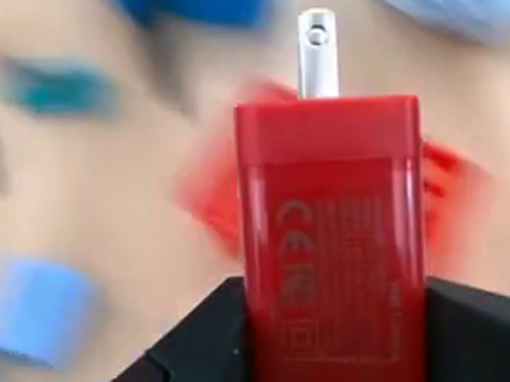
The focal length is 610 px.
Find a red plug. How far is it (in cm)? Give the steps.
Location: (326, 147)
Edges: (244, 246), (422, 236)
Apparent size = sqrt((422 - 244)^2 + (246 - 236)^2) = 178 px
Real size ≈ 2.7 cm
Depth = focal length * real size / apparent size = 610 * 2.7 / 178 = 9.3 cm
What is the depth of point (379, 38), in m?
0.53
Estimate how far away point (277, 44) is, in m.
0.52
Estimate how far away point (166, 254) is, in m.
0.41
